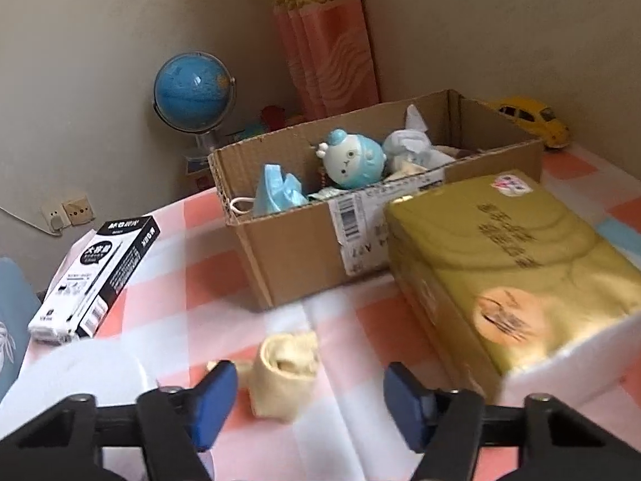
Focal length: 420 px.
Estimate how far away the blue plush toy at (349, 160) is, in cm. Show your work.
Real span ≈ 5.6 cm
Edges: (316, 150), (382, 170)
Span in pixels = √((382 - 316)² + (170 - 150)²) = 69 px
Depth = focal length · real span / span in pixels = 420 · 5.6 / 69 = 34.1 cm
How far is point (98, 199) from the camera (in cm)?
117.3
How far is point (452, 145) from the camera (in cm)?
37.0
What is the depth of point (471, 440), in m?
0.07
